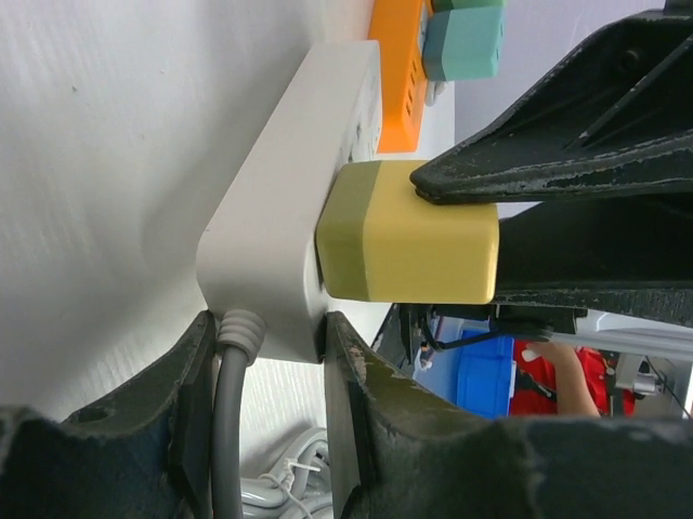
Question: If the yellow plug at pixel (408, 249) were picked up and set down at the white power strip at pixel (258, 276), which way would it have moved across the image: left or right?
Answer: Left

Question: In the robot's view, is the yellow plug wider than 2 centimetres? (yes/no)
Answer: Yes

